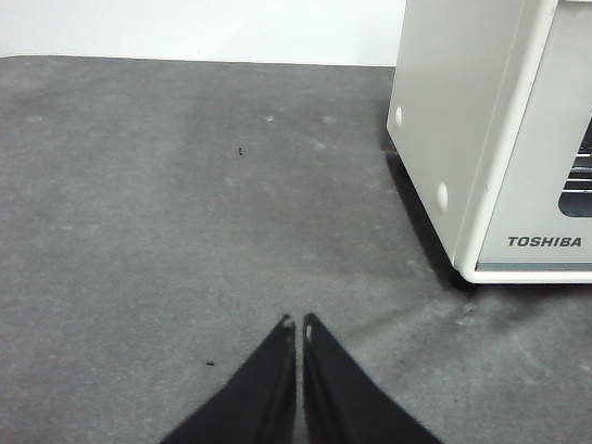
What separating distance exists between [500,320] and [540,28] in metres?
0.166

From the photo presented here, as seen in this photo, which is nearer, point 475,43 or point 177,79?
point 475,43

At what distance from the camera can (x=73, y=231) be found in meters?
0.347

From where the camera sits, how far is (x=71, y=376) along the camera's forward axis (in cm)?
24.9

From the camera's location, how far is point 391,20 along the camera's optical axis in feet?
2.186

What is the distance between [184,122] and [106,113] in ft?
0.277

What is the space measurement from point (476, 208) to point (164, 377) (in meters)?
0.181

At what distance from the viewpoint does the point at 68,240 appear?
0.338 m

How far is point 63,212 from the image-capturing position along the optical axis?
0.367 metres

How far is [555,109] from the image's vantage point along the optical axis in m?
0.221

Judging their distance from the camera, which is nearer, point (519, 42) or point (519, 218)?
point (519, 42)

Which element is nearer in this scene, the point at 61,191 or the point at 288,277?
the point at 288,277

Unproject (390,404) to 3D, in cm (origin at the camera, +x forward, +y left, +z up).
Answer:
(8.1, -1.5, -2.9)

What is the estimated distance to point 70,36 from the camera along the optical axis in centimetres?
66.0

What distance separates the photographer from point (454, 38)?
281 millimetres

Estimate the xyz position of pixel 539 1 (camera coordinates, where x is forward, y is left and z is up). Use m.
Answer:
(0.197, -0.098, 0.089)

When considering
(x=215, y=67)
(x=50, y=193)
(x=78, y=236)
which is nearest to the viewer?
(x=78, y=236)

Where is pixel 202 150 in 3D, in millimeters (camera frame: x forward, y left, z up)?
(460, 87, 67)

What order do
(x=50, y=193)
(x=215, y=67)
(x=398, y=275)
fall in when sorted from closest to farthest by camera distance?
(x=398, y=275), (x=50, y=193), (x=215, y=67)

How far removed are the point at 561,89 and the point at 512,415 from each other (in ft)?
0.505

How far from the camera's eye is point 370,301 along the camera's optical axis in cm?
30.1

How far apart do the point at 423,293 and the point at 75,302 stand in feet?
0.684

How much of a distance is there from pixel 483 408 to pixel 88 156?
36.9 cm
